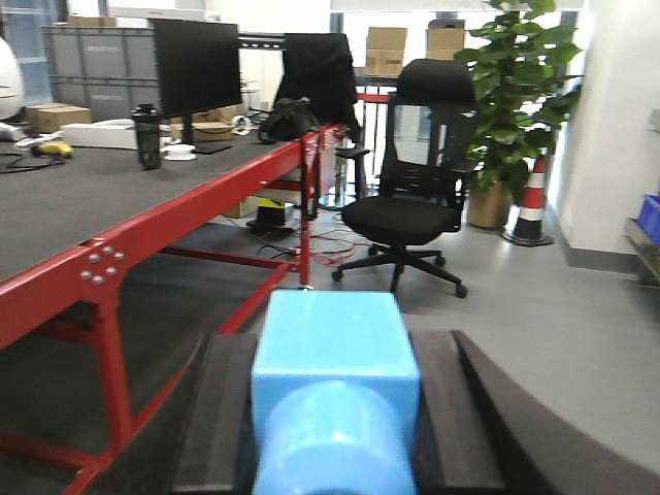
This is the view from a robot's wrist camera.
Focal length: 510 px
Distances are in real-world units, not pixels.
distance from pixel x=307, y=208 to pixel x=514, y=81 is roughly 1.39 metres
Between pixel x=295, y=149 and the conveyor near x=62, y=201, the object deeper in the scene is pixel x=295, y=149.
Checking pixel x=69, y=443 against the light-blue block near x=335, y=345, the one with less depth is the light-blue block near x=335, y=345.
The distance between the lens and pixel x=343, y=89 is 2.45 metres.
From where the picture was taken, pixel x=563, y=314 is about 2.27 metres away.
